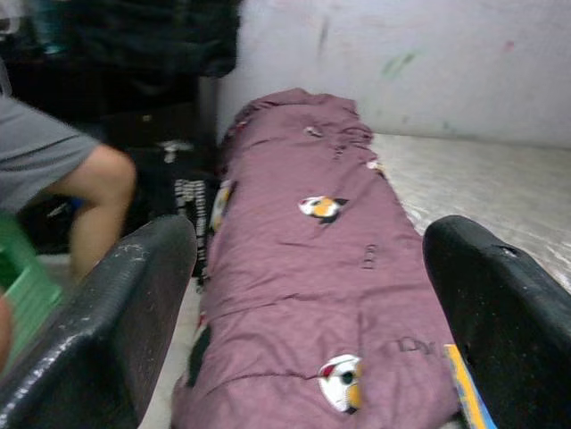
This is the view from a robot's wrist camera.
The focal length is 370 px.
**Find the distance between pixel 125,186 and the camera.
A) 1.840m B) 0.849m**
B)

**ok so pixel 165,340 and pixel 134,51, which one is further away from the camera in this shot
A) pixel 134,51 B) pixel 165,340**
A)

**Compute the depth of pixel 343,248 in camera coordinates.
A) 4.751m B) 0.714m C) 1.342m D) 2.526m**
B)

**Give the depth of pixel 305,307 relative to the camera.
A) 0.196m B) 0.116m C) 0.332m D) 0.561m**
D)

**If you measured from the camera, would pixel 432,269 or pixel 241,408 be closer?
A) pixel 432,269 B) pixel 241,408**
A)

**Please compute the straight-line distance between pixel 134,51 and pixel 432,269.
A) 1.041m B) 2.200m**
A)

